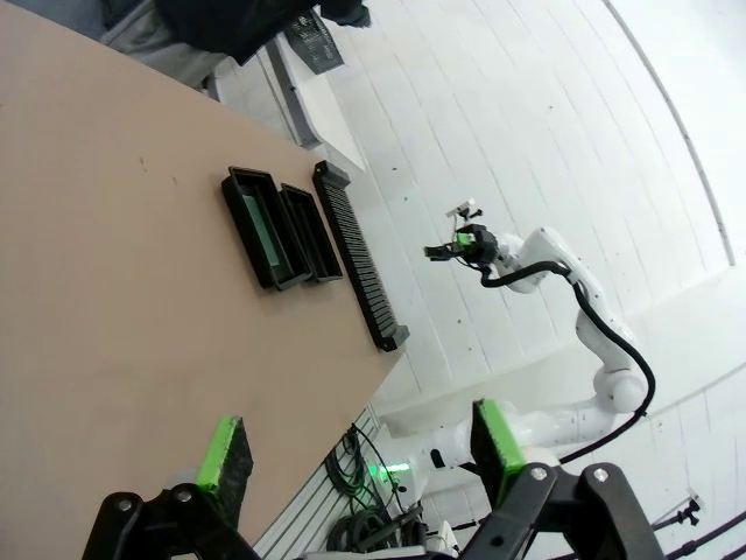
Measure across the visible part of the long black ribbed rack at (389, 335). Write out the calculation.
True span ≈ 47.2 cm
Opposite edges: (322, 161), (395, 348)
Apparent span = √((395 - 322)² + (348 - 161)²) = 201 px
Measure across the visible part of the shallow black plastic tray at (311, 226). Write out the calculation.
True span ≈ 19.0 cm
Opposite edges: (293, 186), (330, 280)
Apparent span = √((330 - 293)² + (280 - 186)²) = 101 px
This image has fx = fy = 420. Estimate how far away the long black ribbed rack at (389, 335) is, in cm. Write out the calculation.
Depth = focal length × true span / apparent span = 420 × 47.2 / 201 = 98.6 cm
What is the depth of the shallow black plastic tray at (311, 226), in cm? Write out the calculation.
Depth = focal length × true span / apparent span = 420 × 19.0 / 101 = 79.0 cm
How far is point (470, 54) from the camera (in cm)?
202.5
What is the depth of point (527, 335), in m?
2.016
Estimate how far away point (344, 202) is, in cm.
110.4
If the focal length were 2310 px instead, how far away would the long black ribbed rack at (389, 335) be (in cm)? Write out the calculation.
Depth = focal length × true span / apparent span = 2310 × 47.2 / 201 = 542.4 cm
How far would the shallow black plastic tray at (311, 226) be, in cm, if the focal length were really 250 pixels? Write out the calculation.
Depth = focal length × true span / apparent span = 250 × 19.0 / 101 = 47.0 cm
